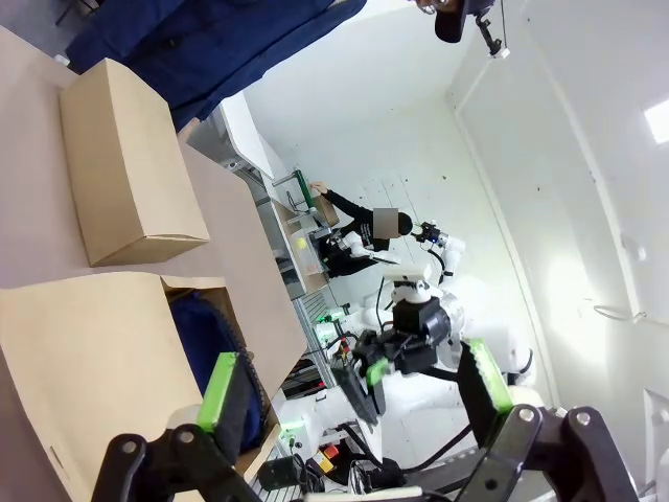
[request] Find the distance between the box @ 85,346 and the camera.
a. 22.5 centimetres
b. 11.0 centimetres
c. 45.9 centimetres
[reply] a.
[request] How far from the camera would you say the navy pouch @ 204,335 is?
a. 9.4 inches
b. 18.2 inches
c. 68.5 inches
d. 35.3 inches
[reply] b.
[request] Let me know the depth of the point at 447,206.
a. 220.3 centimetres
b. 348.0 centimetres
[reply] b.
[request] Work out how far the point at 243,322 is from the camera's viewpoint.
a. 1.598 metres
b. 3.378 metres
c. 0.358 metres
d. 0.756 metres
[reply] d.
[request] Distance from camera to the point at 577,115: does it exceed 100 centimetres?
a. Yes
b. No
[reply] a.
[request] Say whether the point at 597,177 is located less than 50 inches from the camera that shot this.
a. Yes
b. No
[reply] b.
